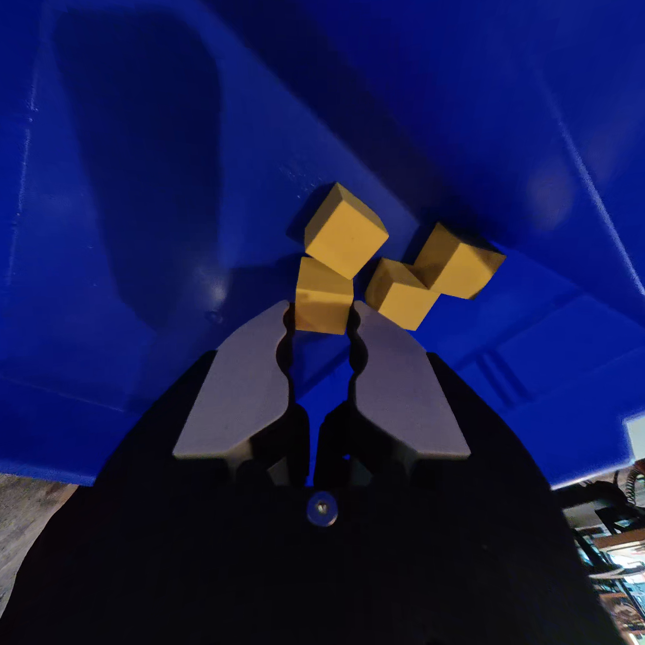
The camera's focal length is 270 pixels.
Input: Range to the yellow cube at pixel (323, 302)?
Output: 120 millimetres or so.
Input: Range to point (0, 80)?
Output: 84 millimetres or so.
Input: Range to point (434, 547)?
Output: 45 millimetres or so.
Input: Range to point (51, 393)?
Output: 192 millimetres or so.
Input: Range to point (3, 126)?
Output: 92 millimetres or so.
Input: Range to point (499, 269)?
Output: 128 millimetres or so.
